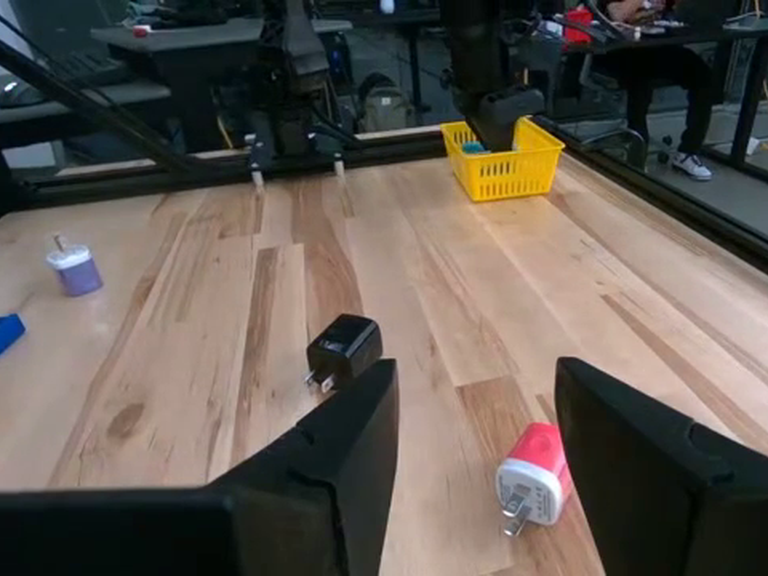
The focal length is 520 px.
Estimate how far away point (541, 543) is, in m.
0.23
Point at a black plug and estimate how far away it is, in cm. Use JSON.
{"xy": [343, 351], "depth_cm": 30.9}
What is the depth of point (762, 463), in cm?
6.3
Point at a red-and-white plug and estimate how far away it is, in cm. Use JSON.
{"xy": [532, 479], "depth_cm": 22.1}
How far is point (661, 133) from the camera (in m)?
3.57
